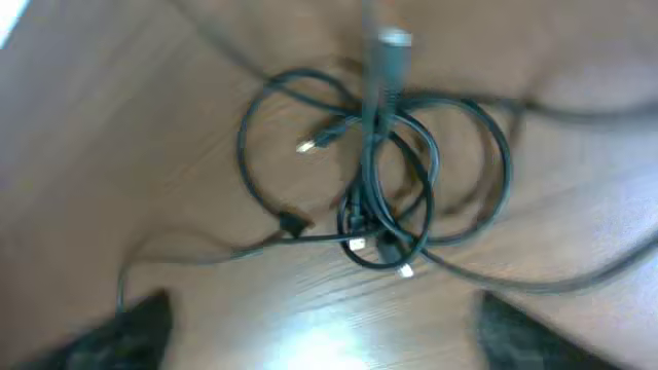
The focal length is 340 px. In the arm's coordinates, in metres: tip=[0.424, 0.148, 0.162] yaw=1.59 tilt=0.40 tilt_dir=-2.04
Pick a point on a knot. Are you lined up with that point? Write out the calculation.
Knot: at (370, 177)
Going straight down, the gripper lands at: (408, 177)
Error right in the picture: about -0.025 m
Error up in the picture: about 0.001 m
Picture right, in the arm's axes = (cos(yaw), sin(yaw)) = (cos(1.59), sin(1.59)) = (-0.019, 1.000)
Picture up, in the arm's axes = (-sin(yaw), cos(yaw)) = (-1.000, -0.019)
Move = error right * picture right + error up * picture up = -0.025 * (-0.019, 1.000) + 0.001 * (-1.000, -0.019) = (-0.001, -0.025) m
Target = tip + move = (0.424, 0.148) + (-0.001, -0.025) = (0.423, 0.123) m
Distance to move = sqrt((-0.001)^2 + (-0.025)^2) = 0.025 m
Lined up (within 0.02 m)? 0.025 >= 0.02, so no
